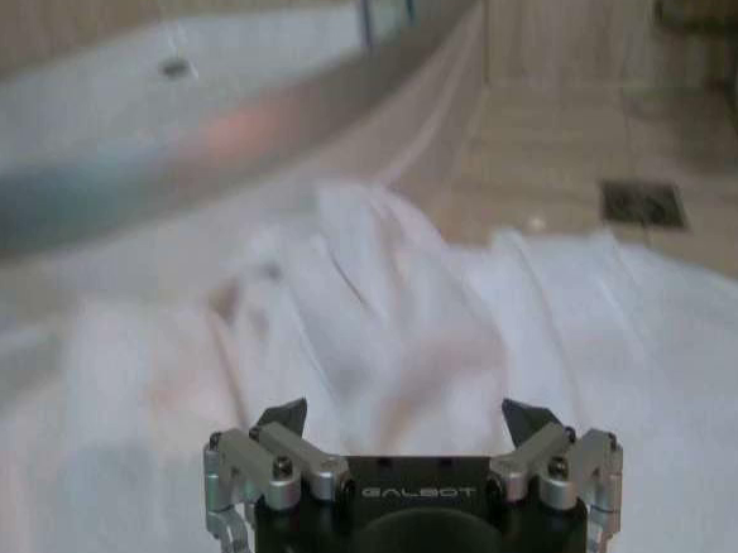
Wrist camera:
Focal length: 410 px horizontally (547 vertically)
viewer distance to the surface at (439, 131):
591 mm
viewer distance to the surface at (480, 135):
681 mm
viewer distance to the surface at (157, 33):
989 mm
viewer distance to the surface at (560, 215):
510 mm
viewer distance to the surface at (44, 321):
380 mm
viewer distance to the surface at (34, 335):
382 mm
